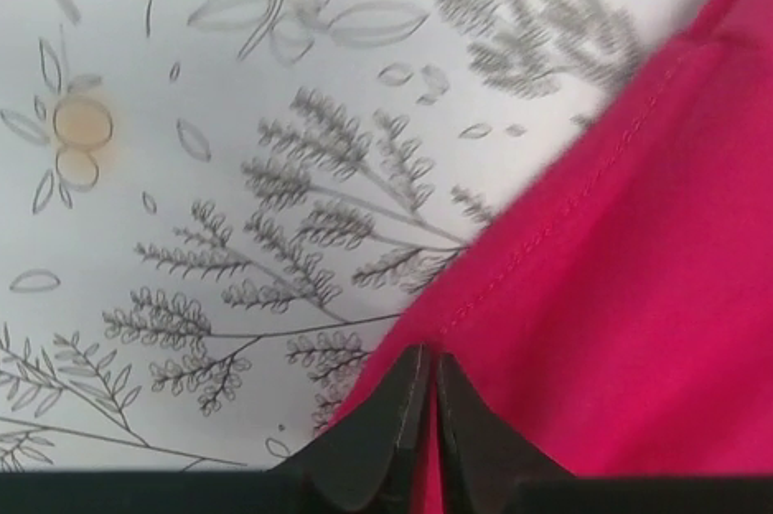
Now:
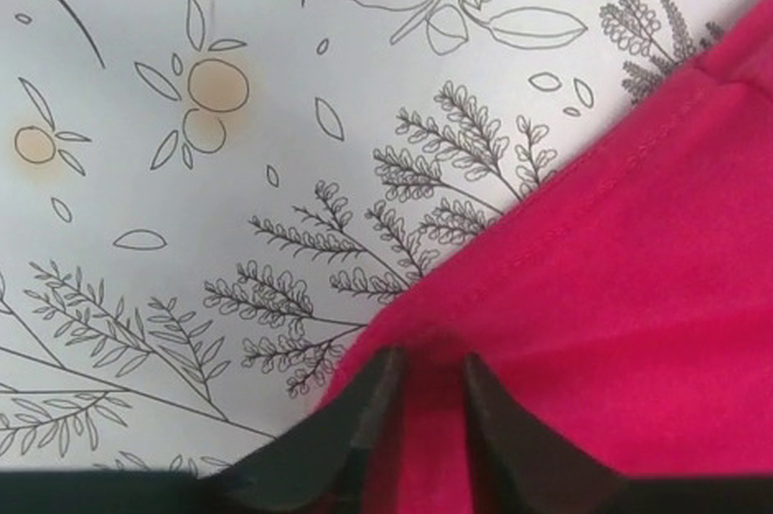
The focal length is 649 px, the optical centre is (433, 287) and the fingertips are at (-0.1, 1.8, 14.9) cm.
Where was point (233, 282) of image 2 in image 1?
[129, 310]
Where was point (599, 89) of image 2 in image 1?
[450, 74]
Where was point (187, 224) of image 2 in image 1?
[76, 261]
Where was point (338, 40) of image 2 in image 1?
[188, 63]
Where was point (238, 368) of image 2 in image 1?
[149, 393]
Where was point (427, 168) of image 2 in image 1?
[296, 175]
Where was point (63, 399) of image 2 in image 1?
out of view
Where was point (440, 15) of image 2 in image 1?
[282, 25]
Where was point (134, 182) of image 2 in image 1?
[19, 227]
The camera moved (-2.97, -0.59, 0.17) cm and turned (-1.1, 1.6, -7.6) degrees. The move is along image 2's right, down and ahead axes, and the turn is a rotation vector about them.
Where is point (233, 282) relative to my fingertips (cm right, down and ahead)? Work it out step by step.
Match in image 1: (129, 310)
Lens distortion: small
Without the rotation = (129, 310) rotated by (1.1, -1.6, 7.6) degrees = (107, 256)
Shift in x = 107 − 233 = -126 px
Pixels from centre = 107 − 433 = -326 px
Depth = (focal length × move right − pixels from centre × move ahead) / shift = (649 × (-2.97) − (-326) × 0.17) / (-126) = (-1927.53 − (-55.42)) / (-126) = -1872.11 / (-126) = 14.9 cm
Right of the camera = (x − centre x) × depth / focal length = (233 − 433) × 14.9 / 649 = -4.6 cm
Down from the camera = (y − centre y) × depth / focal length = (282 − 287) × 14.9 / 649 = -0.1 cm
From the fingertips = (right, down, depth) − fingertips = (-4.6, -0.1, 14.9) − (-0.1, 1.8, 14.9) = (-4.5, -1.9, 0.0) cm
Between the fingers? maybe
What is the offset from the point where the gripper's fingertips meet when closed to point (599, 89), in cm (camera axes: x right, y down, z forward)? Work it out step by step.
Match in image 1: (450, 74)
Lens distortion: small
Without the rotation = (450, 74) rotated by (1.1, -1.6, 7.6) degrees = (461, 63)
Shift in x = 461 − 599 = -138 px
Pixels from centre = 461 − 433 = 28 px
Depth = (focal length × move right − pixels from centre × move ahead) / shift = (649 × (-2.97) − 28 × 0.17) / (-138) = (-1927.53 − 4.76) / (-138) = -1932.29 / (-138) = 14.0 cm
Right of the camera = (x − centre x) × depth / focal length = (599 − 433) × 14.0 / 649 = 3.6 cm
Down from the camera = (y − centre y) × depth / focal length = (89 − 287) × 14.0 / 649 = -4.3 cm
From the fingertips = (right, down, depth) − fingertips = (3.6, -4.3, 14.0) − (-0.1, 1.8, 14.9) = (3.7, -6.1, -0.9) cm
Between the fingers? no
